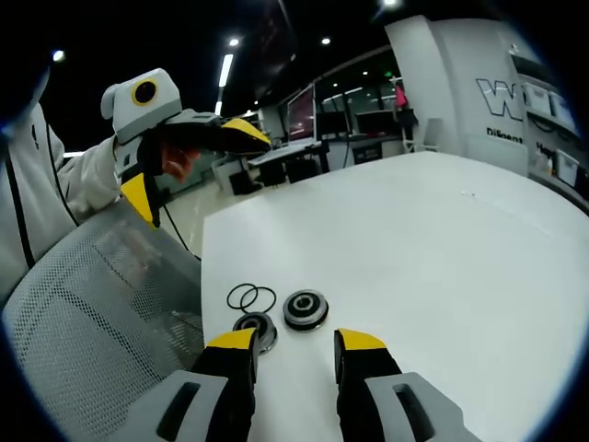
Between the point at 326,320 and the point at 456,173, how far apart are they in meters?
0.664

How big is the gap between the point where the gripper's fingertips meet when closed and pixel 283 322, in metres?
0.065

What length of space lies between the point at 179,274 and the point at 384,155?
7.840 ft

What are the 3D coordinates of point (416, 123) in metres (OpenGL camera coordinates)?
(1.434, 1.334, -1.731)

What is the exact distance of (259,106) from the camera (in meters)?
4.088

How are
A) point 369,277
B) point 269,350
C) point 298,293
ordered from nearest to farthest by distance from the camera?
point 269,350 → point 298,293 → point 369,277

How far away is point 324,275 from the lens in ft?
0.759

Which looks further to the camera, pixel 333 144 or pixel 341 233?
pixel 333 144

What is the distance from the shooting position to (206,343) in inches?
6.74

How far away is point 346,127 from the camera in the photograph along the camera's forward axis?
95.58 inches

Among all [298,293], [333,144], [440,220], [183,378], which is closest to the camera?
[183,378]

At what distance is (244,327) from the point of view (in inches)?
6.36

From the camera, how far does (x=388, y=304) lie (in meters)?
0.171

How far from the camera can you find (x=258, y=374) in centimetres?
13.4

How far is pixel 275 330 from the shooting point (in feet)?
0.551

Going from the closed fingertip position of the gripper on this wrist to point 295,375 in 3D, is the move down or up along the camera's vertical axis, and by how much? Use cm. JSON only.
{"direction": "down", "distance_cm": 5.3}

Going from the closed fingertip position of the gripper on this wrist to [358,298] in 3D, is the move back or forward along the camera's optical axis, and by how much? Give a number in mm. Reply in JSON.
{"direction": "forward", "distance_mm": 62}

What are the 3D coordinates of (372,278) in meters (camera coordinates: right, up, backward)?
(0.086, -0.050, -0.208)

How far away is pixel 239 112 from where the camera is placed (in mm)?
4122

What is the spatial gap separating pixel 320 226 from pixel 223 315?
216 millimetres

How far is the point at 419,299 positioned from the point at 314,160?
8.342 feet

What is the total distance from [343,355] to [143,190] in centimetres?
16.2

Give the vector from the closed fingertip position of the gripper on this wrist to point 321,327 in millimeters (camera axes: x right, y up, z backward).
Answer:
(19, -26, -43)

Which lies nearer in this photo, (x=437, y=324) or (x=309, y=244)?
(x=437, y=324)

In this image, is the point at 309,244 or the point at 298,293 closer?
the point at 298,293

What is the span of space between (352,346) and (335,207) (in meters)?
0.342

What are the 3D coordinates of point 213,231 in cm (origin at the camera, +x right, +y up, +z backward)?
(-20.1, 0.8, -43.6)
